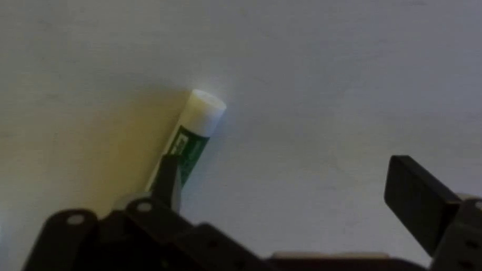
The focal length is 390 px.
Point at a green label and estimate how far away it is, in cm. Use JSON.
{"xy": [188, 144], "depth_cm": 18.4}
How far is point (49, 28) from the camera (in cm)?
18.3
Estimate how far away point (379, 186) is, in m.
0.211
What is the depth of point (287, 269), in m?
0.089
